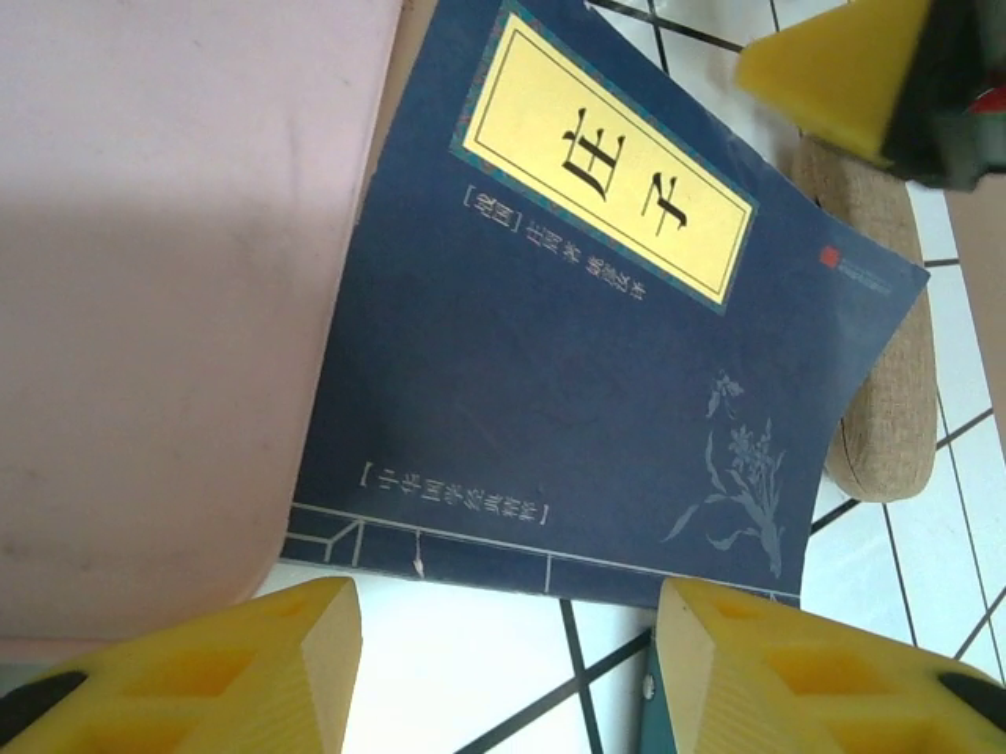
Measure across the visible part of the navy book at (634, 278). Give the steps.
Actual size ≈ 13.1 cm
Opposite edges: (563, 599), (677, 85)
Size in pixels = √((677 - 563)² + (599 - 85)²) = 526 px
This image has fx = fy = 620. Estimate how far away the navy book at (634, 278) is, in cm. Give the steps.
Depth = focal length · actual size / size in pixels = 620 · 13.1 / 526 = 15.4 cm
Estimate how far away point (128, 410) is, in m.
0.097
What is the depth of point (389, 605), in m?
0.131
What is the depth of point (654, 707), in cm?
16.8
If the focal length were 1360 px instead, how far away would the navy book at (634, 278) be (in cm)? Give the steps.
Depth = focal length · actual size / size in pixels = 1360 · 13.1 / 526 = 33.9 cm
